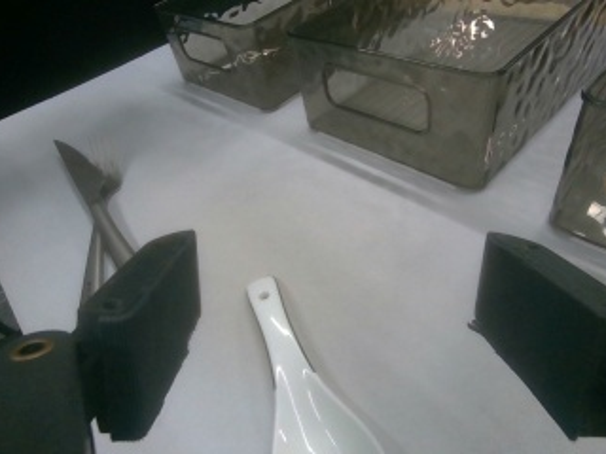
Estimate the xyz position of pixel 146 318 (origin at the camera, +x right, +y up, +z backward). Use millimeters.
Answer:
(-27, -16, -70)

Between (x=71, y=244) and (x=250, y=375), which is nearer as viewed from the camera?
(x=250, y=375)

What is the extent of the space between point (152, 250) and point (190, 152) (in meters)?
0.27

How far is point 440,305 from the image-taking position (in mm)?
202

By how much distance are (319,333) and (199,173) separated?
17.4 centimetres

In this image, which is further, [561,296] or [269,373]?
[269,373]

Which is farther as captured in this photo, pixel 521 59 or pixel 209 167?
pixel 209 167

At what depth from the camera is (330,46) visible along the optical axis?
25.9 cm

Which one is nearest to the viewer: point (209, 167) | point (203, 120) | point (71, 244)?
point (71, 244)

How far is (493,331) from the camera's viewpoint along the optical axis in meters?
0.09

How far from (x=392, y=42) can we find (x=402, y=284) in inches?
9.81

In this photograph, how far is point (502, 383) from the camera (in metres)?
0.17

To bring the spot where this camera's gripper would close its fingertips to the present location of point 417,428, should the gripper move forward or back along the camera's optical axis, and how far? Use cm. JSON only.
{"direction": "forward", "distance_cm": 5.3}

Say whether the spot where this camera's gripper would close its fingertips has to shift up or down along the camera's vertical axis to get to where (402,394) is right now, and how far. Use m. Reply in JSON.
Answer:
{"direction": "down", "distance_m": 0.065}

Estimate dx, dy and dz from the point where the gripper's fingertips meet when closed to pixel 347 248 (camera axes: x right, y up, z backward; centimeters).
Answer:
(1.8, -0.6, -12.7)

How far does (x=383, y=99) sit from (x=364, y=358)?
163 millimetres

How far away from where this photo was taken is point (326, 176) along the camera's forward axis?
28.8 centimetres

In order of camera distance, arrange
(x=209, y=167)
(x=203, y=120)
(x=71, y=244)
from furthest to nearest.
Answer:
(x=203, y=120)
(x=209, y=167)
(x=71, y=244)

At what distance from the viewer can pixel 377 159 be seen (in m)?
0.29

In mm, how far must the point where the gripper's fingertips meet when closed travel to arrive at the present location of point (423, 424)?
99

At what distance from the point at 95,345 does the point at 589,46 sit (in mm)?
339

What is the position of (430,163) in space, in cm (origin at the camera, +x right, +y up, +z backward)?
(8.0, 4.0, -25.9)

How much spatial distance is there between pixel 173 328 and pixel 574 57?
29.9cm

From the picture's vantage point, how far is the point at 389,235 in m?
0.24

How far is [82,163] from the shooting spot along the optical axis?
0.34 metres

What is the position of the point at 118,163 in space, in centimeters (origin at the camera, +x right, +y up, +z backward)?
(-15.9, 5.4, -35.2)

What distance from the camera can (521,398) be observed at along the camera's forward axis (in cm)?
16.6
